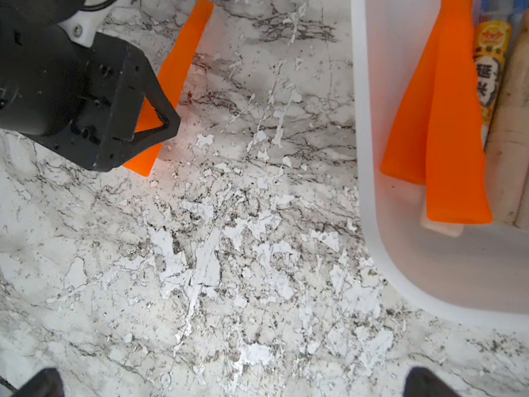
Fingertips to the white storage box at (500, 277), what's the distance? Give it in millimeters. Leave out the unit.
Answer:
216
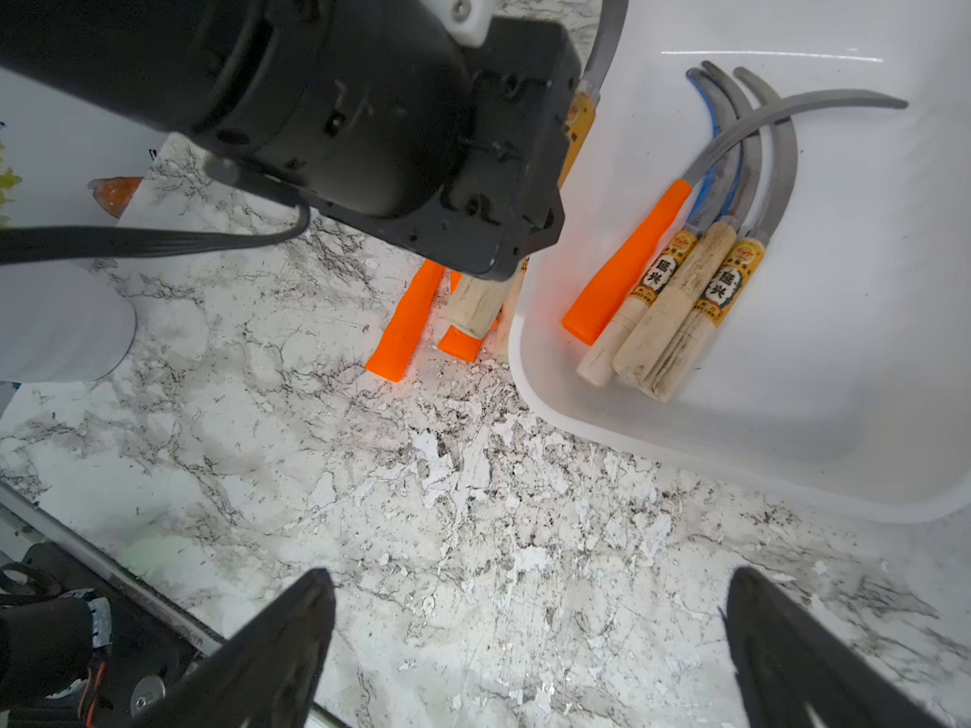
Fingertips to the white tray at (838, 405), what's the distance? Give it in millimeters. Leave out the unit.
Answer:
274
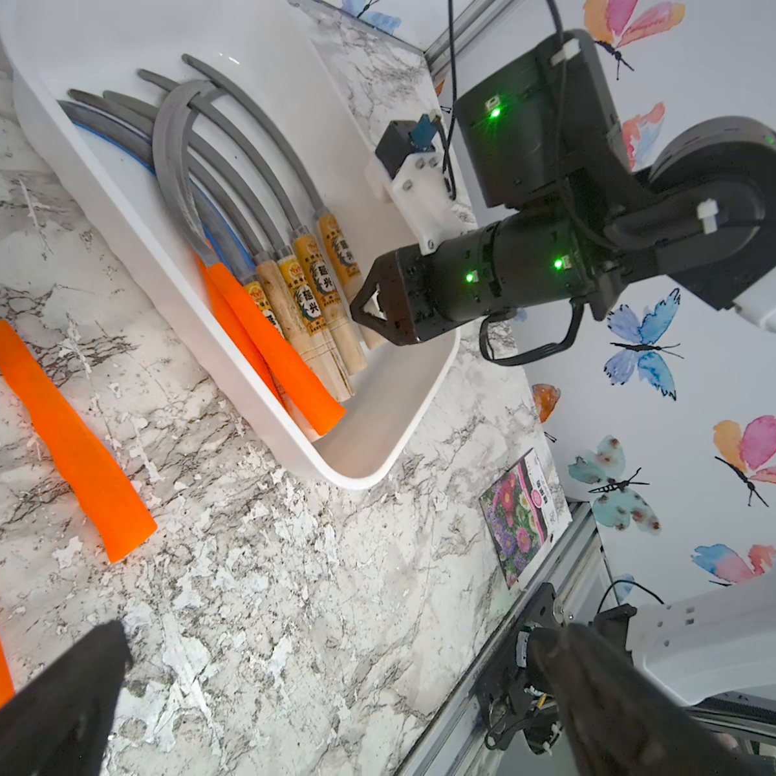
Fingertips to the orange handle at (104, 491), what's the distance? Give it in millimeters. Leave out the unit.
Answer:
208
